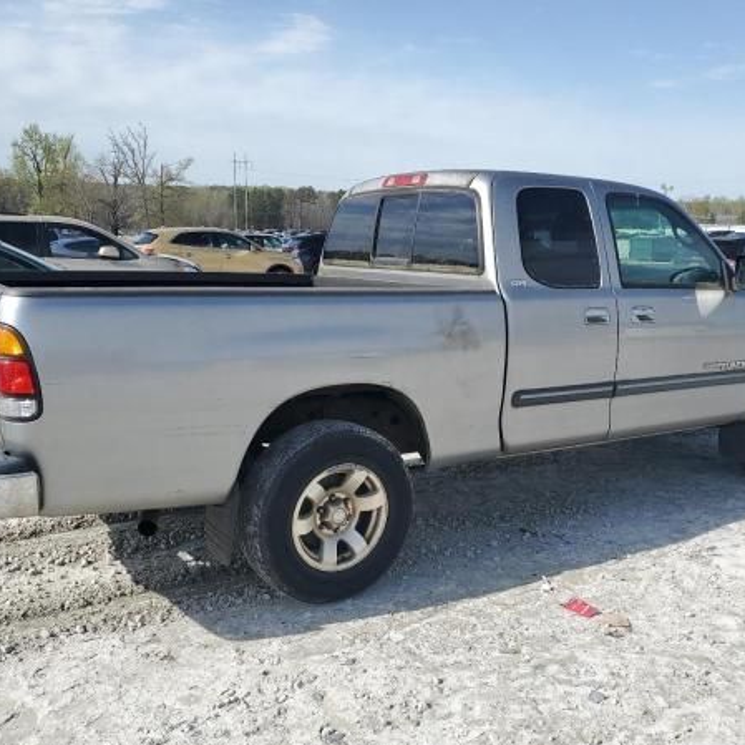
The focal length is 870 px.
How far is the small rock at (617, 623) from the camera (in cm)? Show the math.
Edge pixels: (599, 624), (632, 624)
Real span ≈ 14.2 cm
Span in pixels = 632 - 599 = 33 px
Depth = focal length · real span / span in pixels = 870 · 14.2 / 33 = 374.4 cm
